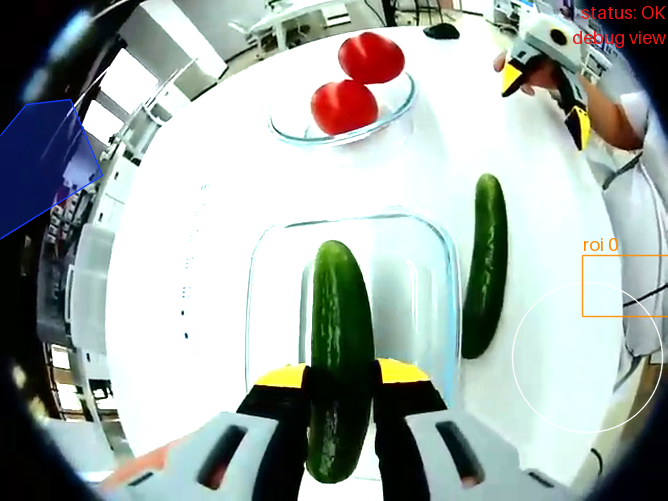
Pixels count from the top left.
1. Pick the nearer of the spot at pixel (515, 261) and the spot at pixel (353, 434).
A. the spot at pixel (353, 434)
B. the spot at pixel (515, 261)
A
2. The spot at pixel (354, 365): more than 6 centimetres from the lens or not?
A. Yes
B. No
A
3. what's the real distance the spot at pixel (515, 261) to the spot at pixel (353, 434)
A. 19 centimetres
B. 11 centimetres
A
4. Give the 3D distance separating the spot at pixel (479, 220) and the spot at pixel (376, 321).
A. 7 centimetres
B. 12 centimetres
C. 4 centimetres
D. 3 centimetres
B
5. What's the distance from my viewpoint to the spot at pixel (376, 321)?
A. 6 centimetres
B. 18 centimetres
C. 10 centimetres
B
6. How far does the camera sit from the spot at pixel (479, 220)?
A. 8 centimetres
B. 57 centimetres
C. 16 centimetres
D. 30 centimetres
C
